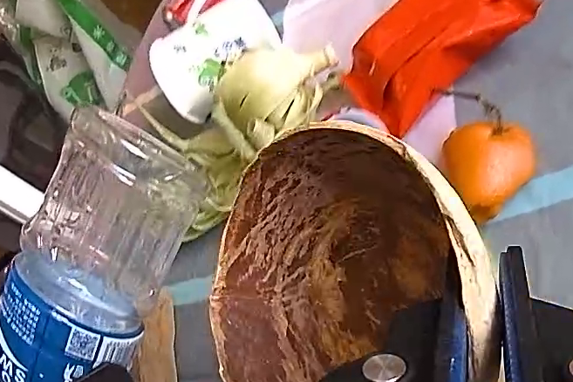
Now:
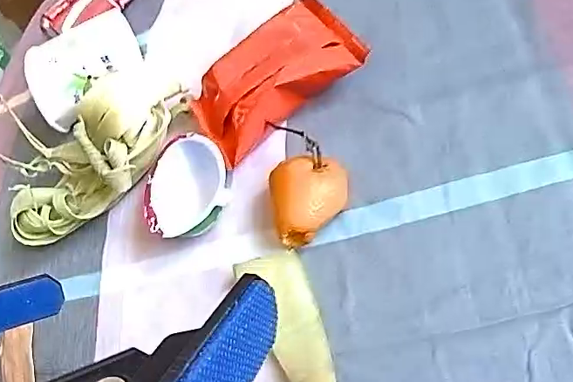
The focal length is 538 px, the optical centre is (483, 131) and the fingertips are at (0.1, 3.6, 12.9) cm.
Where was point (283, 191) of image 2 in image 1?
[462, 162]
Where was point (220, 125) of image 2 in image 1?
[379, 96]
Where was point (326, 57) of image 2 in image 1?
[493, 14]
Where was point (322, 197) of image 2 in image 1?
[507, 165]
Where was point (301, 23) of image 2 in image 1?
out of view
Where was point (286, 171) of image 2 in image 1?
[462, 140]
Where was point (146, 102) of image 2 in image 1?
[291, 80]
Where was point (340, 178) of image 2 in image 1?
[525, 143]
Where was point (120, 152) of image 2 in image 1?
[266, 133]
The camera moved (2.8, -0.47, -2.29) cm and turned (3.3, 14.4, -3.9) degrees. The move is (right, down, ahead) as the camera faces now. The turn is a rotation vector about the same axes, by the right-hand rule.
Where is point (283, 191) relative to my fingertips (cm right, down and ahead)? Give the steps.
Same point in image 1: (462, 162)
Lens distortion: too large to triangulate
Depth by eye ≈ 24.1 cm
Right of the camera ≈ -9.5 cm
Down from the camera ≈ 2.8 cm
Offset = (right, down, depth) - fingertips = (-9.5, 2.8, 24.1) - (0.1, 3.6, 12.9) = (-9.6, -0.8, 11.2) cm
Is that point where the fingertips would close? no
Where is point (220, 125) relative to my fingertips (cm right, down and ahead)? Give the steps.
Same point in image 1: (379, 96)
Lens distortion: too large to triangulate
Depth by eye ≈ 27.1 cm
Right of the camera ≈ -14.5 cm
Down from the camera ≈ -0.4 cm
Offset = (right, down, depth) - fingertips = (-14.5, -0.4, 27.1) - (0.1, 3.6, 12.9) = (-14.6, -4.0, 14.2) cm
Is that point where the fingertips would close? no
